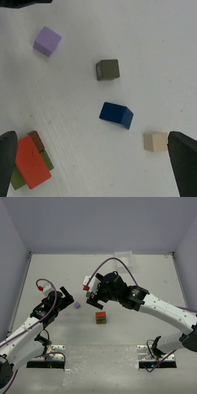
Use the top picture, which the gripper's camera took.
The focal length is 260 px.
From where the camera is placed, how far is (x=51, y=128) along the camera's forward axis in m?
0.392

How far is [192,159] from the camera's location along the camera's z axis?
0.112 metres

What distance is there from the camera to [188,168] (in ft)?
0.382

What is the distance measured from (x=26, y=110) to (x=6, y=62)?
0.257ft

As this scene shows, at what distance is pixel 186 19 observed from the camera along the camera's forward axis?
1.631 feet

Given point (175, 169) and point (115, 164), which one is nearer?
point (175, 169)

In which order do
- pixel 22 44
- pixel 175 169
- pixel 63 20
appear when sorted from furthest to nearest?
pixel 63 20 > pixel 22 44 > pixel 175 169

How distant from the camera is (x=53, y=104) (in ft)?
1.305

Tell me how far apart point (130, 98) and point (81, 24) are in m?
0.150

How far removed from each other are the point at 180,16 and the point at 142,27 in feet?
0.294

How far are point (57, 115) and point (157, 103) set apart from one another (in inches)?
7.13

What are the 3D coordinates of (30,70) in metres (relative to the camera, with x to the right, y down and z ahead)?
(-0.106, -0.044, 0.392)

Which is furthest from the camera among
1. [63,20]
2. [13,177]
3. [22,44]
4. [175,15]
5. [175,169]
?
[175,15]

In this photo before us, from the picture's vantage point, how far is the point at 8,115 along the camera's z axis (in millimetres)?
374

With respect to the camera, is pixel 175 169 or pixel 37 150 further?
pixel 37 150

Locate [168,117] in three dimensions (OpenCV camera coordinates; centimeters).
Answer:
(12.7, 3.5, 46.2)

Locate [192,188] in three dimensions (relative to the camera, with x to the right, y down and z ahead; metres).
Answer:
(0.042, 0.040, 0.113)

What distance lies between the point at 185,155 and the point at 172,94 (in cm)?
36.3

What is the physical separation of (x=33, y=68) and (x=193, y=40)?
1.023 feet

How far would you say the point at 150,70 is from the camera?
0.460 metres

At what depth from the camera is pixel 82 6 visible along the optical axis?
431mm

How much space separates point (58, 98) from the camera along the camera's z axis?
401 mm

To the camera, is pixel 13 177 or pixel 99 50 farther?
pixel 99 50
